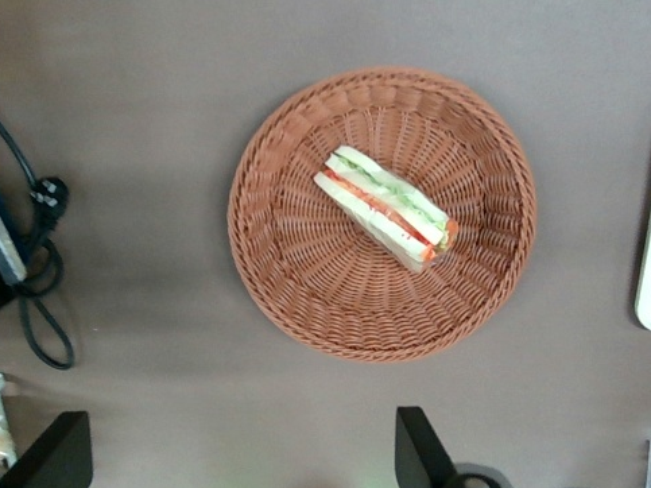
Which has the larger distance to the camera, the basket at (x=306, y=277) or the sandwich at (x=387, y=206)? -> basket
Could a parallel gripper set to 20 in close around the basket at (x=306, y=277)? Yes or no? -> yes
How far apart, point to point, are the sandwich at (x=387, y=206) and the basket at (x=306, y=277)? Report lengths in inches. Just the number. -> 6
